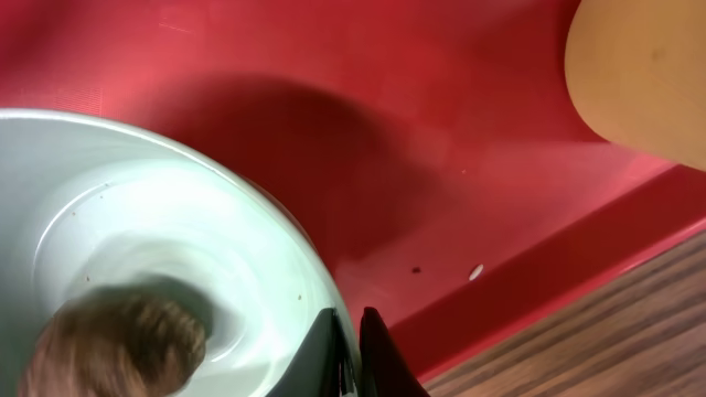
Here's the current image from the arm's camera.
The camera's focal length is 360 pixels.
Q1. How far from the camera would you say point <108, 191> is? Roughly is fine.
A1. Around 4 inches.

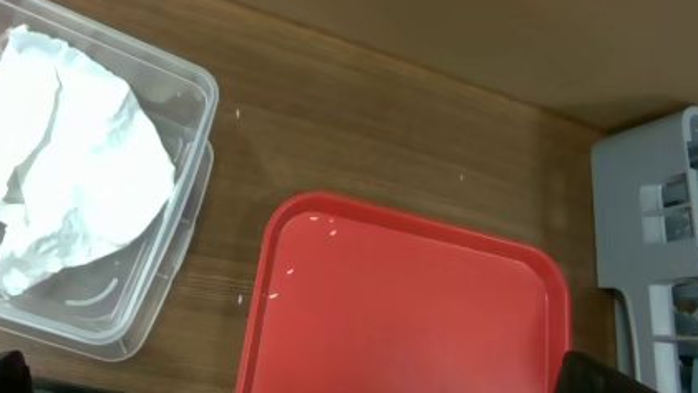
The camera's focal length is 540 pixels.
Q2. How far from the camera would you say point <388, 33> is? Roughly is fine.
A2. Around 20 inches.

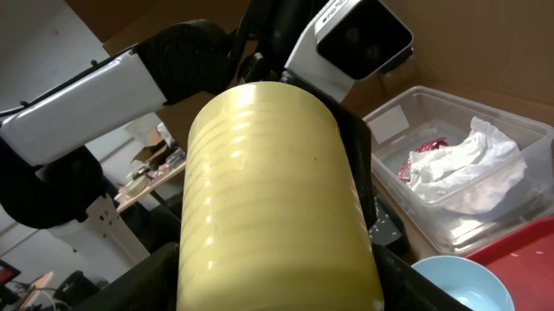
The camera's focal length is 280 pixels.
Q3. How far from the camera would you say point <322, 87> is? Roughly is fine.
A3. Around 7 inches.

